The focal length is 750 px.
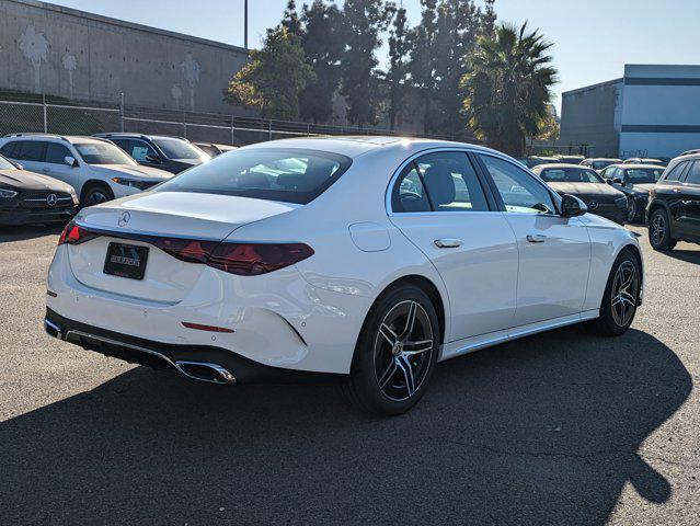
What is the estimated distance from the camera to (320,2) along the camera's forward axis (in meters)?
62.1

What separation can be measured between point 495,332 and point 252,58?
45949 mm

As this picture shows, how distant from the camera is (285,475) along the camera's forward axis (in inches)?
139

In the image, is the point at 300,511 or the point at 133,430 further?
the point at 133,430

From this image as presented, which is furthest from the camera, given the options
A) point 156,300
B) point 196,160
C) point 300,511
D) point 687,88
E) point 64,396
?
point 687,88

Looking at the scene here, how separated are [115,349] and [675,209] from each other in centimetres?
1124

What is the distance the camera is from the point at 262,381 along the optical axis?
3.69 meters

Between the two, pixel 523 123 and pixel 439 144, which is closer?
pixel 439 144

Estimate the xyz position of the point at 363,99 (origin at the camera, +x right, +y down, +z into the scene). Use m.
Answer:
(1.11, -13.88, 63.41)

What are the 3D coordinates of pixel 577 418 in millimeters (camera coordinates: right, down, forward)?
(1355, 922, 4449)

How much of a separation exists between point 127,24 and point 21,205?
34.8 metres

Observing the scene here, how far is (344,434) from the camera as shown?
13.4 feet

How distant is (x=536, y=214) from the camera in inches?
217

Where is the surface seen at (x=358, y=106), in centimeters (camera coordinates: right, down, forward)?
(74, -1323, 6341)

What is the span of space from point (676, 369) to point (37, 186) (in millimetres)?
10220

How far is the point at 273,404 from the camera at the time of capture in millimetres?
4500

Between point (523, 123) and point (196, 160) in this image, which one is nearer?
point (196, 160)

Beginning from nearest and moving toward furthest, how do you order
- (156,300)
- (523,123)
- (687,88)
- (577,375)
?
(156,300)
(577,375)
(523,123)
(687,88)

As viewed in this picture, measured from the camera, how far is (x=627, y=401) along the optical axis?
479 centimetres

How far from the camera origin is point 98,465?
139 inches

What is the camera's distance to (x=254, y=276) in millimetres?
3596

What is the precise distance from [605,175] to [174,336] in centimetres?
2004

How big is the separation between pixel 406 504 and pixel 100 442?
1.61 meters
